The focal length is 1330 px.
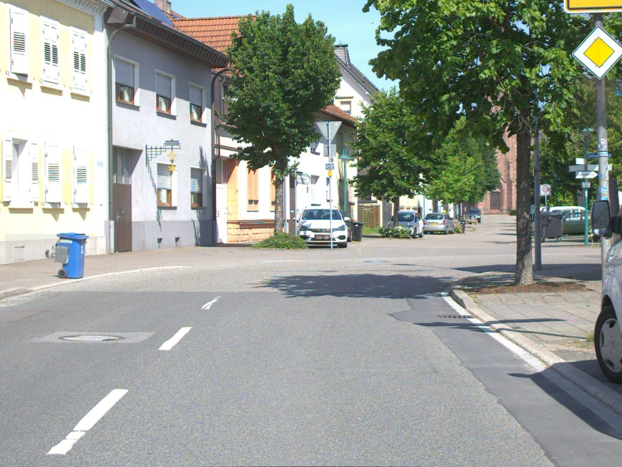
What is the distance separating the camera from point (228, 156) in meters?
50.4

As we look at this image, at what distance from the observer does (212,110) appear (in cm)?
4935

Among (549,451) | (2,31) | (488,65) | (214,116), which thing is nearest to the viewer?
(549,451)

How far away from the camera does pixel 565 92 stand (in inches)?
784

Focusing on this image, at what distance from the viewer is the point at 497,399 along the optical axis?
10.8 metres

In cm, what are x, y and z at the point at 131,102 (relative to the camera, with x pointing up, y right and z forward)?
(386, -534, 3947)

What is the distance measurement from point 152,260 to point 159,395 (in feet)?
78.2

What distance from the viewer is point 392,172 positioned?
251 feet

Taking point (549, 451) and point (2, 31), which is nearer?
point (549, 451)

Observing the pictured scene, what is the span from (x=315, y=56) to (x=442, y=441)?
36.5m

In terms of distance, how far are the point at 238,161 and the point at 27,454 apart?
151 ft

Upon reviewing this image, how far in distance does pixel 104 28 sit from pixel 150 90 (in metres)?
4.05

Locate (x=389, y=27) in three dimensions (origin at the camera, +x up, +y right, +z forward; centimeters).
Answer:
(315, 122, 2051)

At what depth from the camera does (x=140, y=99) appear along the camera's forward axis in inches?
1635

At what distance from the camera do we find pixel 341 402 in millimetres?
10493

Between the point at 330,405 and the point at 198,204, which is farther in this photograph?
the point at 198,204

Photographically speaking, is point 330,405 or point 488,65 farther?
point 488,65

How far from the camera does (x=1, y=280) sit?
26.4 m

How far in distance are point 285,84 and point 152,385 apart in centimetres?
3288

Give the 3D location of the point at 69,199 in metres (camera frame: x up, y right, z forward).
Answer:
(0.88, -6.27, 34.50)

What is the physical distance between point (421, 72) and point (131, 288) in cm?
736

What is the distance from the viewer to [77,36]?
35715 millimetres

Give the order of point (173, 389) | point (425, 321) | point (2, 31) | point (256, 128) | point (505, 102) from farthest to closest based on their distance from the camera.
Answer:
point (256, 128) > point (2, 31) > point (505, 102) > point (425, 321) > point (173, 389)
